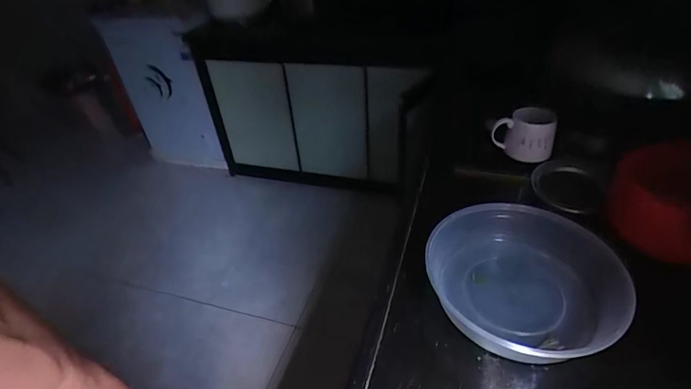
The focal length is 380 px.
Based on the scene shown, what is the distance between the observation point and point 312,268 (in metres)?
1.67

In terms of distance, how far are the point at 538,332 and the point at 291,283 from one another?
1.27 meters

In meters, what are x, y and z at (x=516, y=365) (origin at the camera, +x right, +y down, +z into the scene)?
(0.203, 0.203, 0.447)

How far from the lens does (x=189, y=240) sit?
6.330ft

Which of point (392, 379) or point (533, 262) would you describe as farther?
point (533, 262)

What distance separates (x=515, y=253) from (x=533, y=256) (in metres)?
0.03

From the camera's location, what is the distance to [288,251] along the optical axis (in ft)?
5.66

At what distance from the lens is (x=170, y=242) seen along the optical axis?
6.447 feet

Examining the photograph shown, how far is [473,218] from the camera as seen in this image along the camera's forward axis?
587 millimetres

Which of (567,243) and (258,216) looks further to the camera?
(258,216)

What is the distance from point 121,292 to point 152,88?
1108 millimetres

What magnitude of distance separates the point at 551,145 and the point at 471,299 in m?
0.39

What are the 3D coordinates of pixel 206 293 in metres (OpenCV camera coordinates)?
(-0.586, 0.419, 1.587)

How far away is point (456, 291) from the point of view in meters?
0.52

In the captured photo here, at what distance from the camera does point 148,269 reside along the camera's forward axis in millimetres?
1798

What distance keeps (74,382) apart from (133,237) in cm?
206.4

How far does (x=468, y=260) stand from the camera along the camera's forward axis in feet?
1.83

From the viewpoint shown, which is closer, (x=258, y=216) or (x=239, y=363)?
(x=239, y=363)

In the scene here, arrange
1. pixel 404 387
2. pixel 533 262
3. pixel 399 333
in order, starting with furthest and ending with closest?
pixel 533 262, pixel 399 333, pixel 404 387

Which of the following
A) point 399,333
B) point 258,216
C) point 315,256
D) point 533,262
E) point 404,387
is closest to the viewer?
point 404,387

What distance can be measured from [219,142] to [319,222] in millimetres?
778

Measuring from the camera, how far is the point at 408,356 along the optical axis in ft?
1.53

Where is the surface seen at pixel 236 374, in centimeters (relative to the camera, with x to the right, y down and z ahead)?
(-37.8, 62.3, 130.2)
